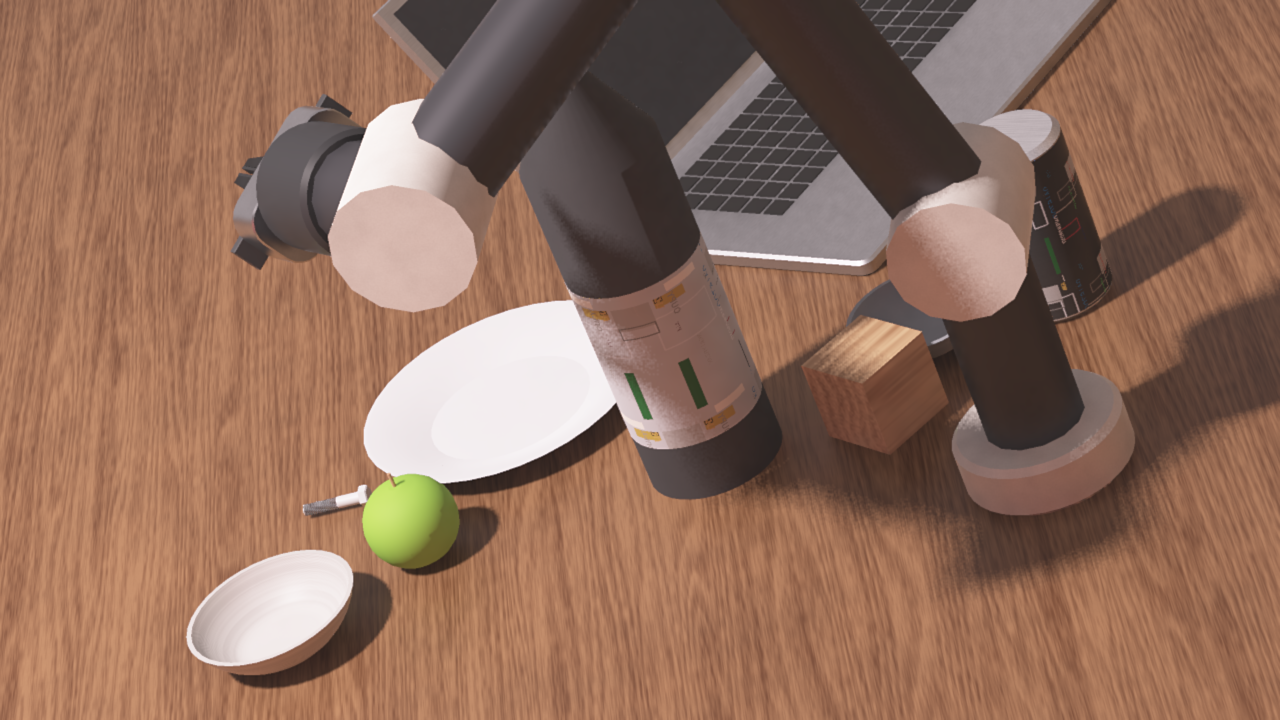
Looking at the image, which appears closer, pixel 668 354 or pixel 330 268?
pixel 668 354

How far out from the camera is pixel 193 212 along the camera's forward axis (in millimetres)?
3135

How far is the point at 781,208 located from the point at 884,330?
0.271m

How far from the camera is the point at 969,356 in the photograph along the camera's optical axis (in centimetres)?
240.4

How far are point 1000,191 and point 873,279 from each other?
0.373 m

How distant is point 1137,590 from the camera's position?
7.680 feet

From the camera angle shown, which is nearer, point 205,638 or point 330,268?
point 205,638

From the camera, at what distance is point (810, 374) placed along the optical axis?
2.551 metres

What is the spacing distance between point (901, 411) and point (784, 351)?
16.0 centimetres

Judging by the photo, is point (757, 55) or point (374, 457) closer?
point (374, 457)

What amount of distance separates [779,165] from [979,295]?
517 millimetres

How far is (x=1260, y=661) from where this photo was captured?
7.384ft

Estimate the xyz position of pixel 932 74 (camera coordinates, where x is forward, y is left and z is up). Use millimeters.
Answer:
(2886, -203, 198)

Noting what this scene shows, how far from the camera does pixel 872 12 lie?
2.989 metres

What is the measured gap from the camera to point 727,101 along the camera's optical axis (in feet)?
9.703

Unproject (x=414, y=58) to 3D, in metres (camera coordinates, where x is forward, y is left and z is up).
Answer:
(2.843, 0.154, 0.206)

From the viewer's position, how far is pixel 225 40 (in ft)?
11.044
